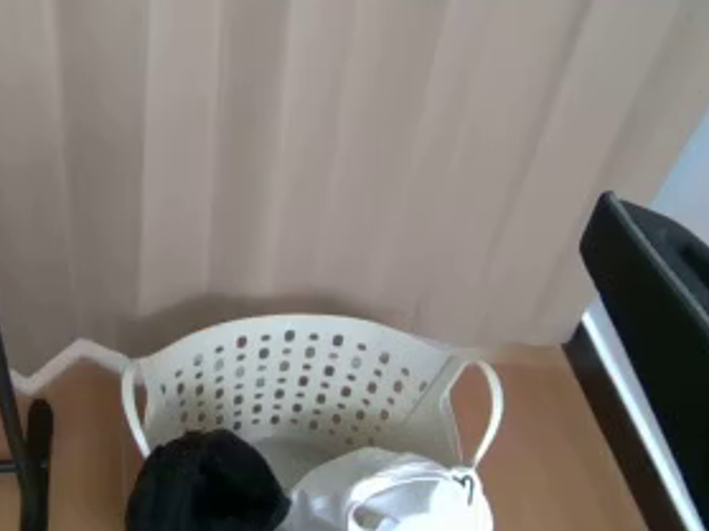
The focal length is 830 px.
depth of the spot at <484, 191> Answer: 127.7 centimetres.
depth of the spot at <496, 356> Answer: 160.6 centimetres.
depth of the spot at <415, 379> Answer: 118.2 centimetres.
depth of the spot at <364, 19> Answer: 100.4 centimetres.
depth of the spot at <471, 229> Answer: 134.1 centimetres.
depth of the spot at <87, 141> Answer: 107.2 centimetres.
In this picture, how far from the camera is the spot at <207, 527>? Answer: 89.0 centimetres.
